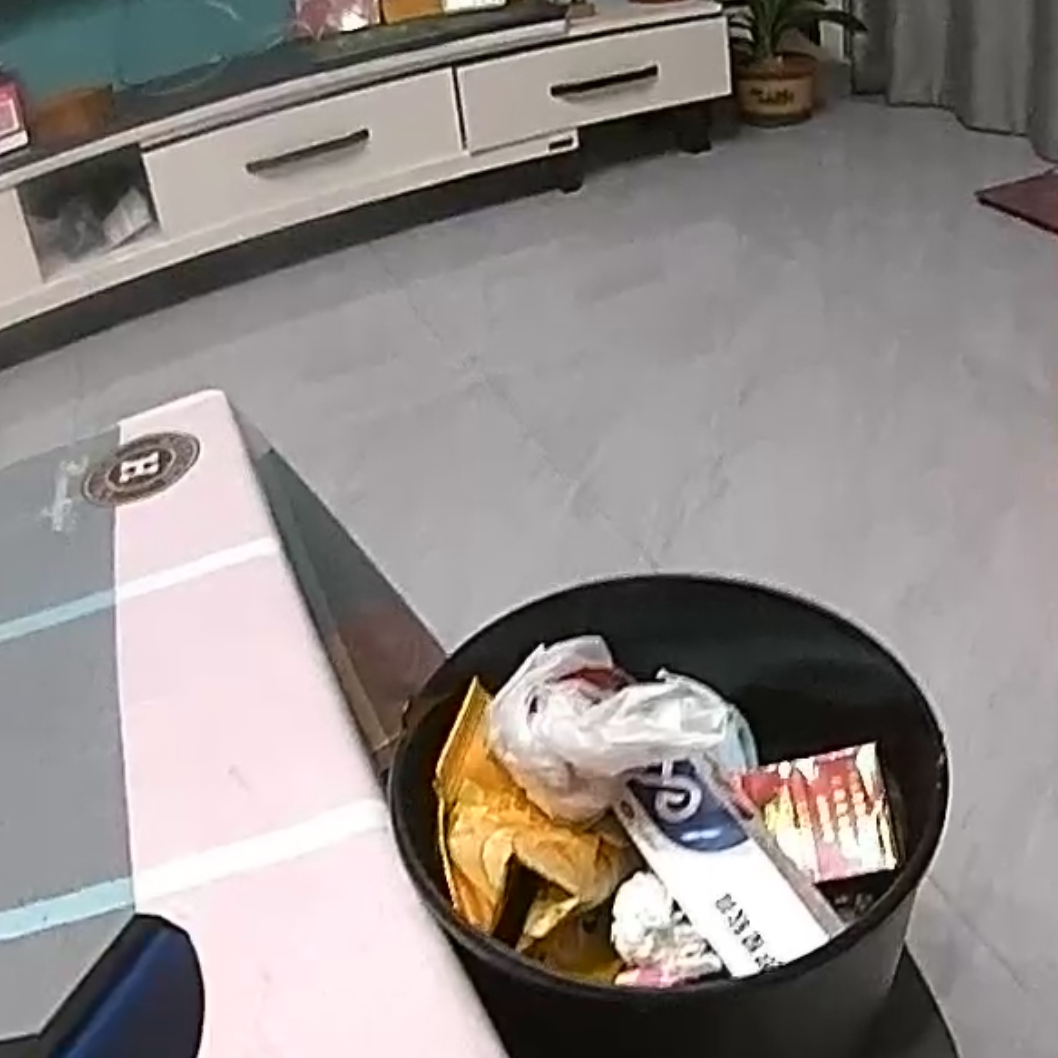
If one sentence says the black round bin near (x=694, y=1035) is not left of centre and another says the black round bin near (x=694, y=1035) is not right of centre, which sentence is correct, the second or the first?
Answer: the first
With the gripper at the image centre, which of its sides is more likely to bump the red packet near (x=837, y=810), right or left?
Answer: right
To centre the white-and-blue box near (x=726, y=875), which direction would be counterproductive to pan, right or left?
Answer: left
